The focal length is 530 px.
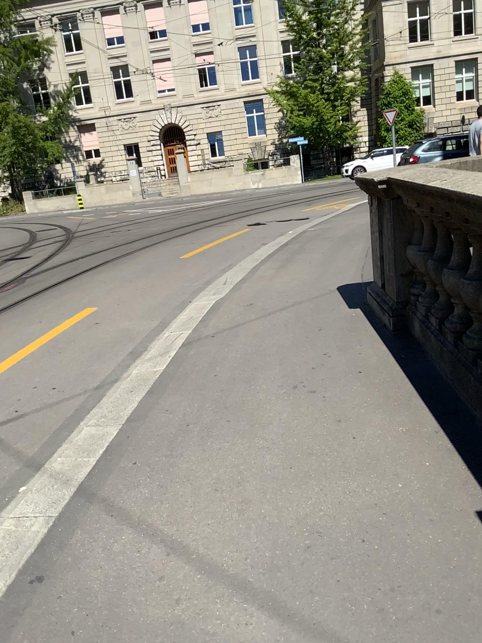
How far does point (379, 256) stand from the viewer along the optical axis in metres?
3.87

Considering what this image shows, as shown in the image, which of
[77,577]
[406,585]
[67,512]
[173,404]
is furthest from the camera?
[173,404]

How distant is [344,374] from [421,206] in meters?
1.06

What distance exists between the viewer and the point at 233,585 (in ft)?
5.76

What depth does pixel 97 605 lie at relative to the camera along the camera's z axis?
1.77m

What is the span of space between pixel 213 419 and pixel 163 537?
3.01 ft

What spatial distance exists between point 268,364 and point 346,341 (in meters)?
0.62

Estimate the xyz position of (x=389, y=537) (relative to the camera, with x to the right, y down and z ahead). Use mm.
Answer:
(510, 755, 1855)

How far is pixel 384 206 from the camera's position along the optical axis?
3602 millimetres

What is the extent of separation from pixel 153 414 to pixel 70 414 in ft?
2.45

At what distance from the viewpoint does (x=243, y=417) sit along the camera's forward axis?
2.87 meters

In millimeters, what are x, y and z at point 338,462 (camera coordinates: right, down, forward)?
(423, 622, 2336)

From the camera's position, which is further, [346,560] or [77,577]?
[77,577]

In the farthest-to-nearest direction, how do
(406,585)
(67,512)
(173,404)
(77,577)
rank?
(173,404) → (67,512) → (77,577) → (406,585)

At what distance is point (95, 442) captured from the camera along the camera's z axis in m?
2.83

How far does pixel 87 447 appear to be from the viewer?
2789 millimetres

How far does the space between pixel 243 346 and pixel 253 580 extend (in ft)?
7.21

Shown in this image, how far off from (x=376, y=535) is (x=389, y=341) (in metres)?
1.97

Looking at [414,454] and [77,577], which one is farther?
[414,454]

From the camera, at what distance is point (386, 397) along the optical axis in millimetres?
2893

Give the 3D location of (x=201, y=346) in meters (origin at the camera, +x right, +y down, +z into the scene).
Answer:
(-0.31, 0.20, 3.97)

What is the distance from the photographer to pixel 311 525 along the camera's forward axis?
6.50 feet

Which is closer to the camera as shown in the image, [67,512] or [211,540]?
[211,540]
